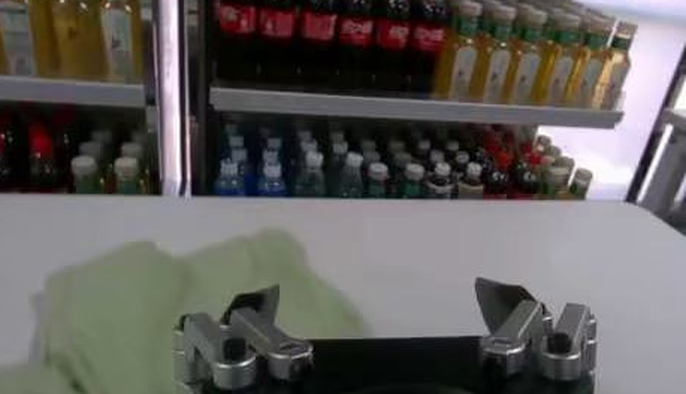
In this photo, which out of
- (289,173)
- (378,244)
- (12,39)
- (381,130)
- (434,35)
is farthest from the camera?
(381,130)

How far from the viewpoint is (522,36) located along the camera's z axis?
3.143 feet

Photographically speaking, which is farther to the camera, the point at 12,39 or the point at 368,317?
the point at 12,39

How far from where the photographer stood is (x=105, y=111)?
41.43 inches

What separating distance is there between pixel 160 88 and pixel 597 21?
853 mm

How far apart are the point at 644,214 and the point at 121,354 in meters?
0.477

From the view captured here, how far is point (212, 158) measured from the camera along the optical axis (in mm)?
996

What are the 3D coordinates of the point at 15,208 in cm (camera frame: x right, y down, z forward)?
(-22.8, 0.8, 35.6)

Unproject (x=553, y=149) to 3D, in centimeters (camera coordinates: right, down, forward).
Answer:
(52.8, -11.8, 120.9)

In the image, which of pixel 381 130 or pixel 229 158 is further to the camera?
pixel 381 130

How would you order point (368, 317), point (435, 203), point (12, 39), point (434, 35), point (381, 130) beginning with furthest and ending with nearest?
point (381, 130) > point (434, 35) > point (12, 39) > point (435, 203) > point (368, 317)

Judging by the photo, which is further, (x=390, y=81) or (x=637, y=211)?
(x=390, y=81)

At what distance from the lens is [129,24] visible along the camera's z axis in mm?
807

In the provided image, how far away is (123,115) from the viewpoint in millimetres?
1066

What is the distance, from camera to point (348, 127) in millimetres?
1180

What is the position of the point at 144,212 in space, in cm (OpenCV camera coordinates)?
(-14.5, 1.1, 37.1)

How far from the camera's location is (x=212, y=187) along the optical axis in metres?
0.971

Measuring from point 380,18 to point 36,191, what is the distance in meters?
0.674

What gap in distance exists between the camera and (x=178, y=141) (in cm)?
78.0

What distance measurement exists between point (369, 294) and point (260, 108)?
63.0 cm

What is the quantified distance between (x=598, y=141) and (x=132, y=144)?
1.541 metres

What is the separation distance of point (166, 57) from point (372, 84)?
0.384m

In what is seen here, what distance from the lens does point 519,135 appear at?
1.226 m
